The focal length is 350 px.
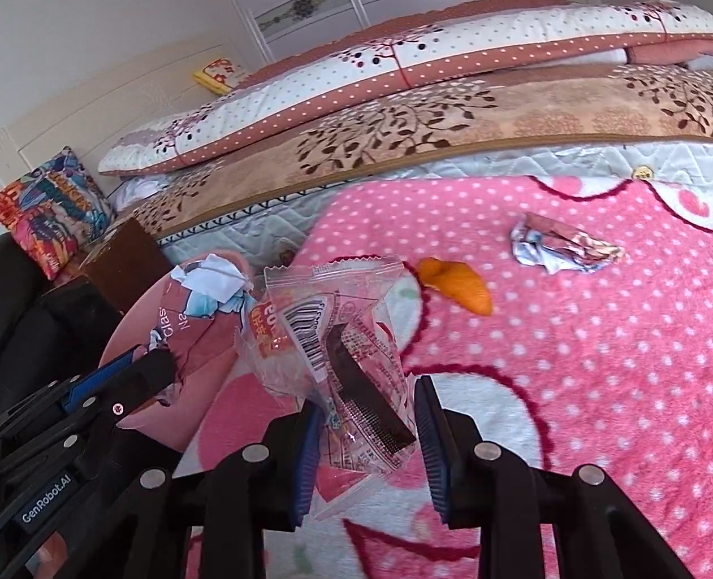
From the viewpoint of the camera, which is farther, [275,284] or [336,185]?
[336,185]

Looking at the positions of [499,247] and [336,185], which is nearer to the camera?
[499,247]

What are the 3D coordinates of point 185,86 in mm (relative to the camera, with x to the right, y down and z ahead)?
(-906, -1068, 1437)

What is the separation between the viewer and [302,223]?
2.051 feet

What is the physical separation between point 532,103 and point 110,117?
4.895 ft

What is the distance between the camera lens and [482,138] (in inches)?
17.32

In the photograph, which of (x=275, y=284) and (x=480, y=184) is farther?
(x=480, y=184)

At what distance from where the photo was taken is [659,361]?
145 millimetres

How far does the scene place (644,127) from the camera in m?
0.342

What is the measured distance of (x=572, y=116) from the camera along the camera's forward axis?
0.389 metres

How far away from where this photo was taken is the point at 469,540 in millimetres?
128

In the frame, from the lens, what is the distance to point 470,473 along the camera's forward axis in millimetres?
70

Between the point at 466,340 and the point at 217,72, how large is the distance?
197.7 cm

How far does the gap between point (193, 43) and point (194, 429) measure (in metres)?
2.170

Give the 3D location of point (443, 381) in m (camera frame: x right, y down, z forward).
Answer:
(0.052, 0.055, 0.200)

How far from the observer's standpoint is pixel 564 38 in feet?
1.500

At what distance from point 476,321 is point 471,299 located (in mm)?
17

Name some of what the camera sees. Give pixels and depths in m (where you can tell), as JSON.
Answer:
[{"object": "foil wrapper", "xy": [556, 248], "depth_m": 0.213}, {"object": "orange peel", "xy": [458, 282], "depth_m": 0.240}, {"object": "clear plastic packet", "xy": [331, 342]}]
